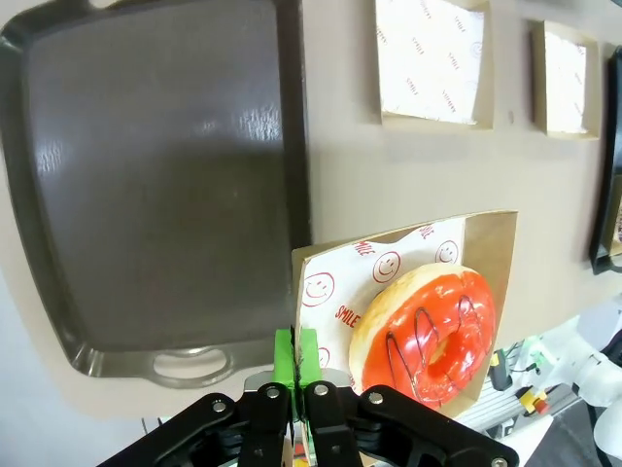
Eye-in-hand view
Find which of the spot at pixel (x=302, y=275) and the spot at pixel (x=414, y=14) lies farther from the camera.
the spot at pixel (x=414, y=14)
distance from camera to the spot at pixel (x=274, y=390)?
10.8 centimeters
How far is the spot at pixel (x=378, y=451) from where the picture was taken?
9.0 centimeters
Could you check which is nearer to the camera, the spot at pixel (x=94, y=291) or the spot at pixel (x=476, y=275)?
the spot at pixel (x=476, y=275)
